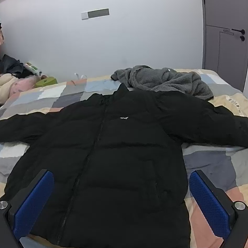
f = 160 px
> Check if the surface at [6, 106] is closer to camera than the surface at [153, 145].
No.
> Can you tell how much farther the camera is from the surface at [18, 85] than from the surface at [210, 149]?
1082 mm.
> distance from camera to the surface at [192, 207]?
350 mm.
